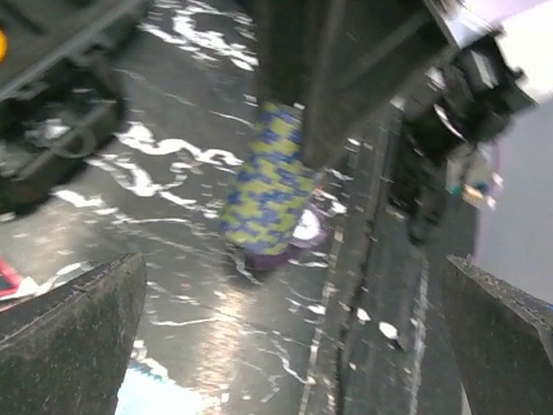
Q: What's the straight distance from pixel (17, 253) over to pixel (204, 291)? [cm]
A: Looks like 14cm.
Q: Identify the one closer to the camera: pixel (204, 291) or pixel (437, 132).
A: Should be pixel (204, 291).
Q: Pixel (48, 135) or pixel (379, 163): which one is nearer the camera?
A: Pixel (48, 135) sits closer.
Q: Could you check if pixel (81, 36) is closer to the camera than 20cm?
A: No
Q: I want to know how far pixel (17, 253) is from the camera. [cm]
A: The camera is 36cm from pixel (17, 253).
